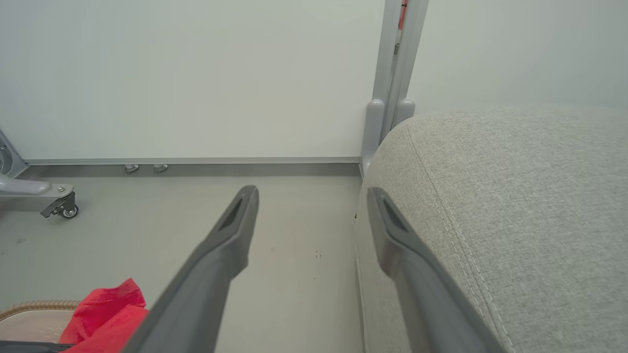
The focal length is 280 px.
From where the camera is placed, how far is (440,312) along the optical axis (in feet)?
0.213

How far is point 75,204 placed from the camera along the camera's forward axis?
644 mm

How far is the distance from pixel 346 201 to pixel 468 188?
44.0cm

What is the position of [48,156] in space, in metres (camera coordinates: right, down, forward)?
(-0.689, -0.052, 0.659)

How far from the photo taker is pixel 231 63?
0.534 m

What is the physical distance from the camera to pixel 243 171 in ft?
2.429

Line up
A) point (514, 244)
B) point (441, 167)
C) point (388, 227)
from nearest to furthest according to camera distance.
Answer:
point (388, 227) < point (514, 244) < point (441, 167)

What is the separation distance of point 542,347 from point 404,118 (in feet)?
1.717

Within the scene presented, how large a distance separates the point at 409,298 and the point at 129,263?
0.613 m

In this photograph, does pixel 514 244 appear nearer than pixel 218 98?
Yes

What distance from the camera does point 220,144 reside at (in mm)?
656

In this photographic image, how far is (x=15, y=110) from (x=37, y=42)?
0.667 feet

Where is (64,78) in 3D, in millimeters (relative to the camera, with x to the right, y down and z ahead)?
(-526, -207, 535)

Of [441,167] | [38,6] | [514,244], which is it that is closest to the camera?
[514,244]

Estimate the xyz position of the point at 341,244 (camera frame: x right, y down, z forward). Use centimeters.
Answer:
(5.8, 14.0, 56.9)

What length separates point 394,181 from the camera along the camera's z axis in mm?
295

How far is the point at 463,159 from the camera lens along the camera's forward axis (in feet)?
0.835

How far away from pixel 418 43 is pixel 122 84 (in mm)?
607

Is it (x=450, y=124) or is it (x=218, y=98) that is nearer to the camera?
(x=450, y=124)

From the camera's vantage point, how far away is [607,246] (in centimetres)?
16.7

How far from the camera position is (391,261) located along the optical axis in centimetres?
8.7

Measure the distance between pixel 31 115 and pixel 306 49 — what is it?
2.155ft
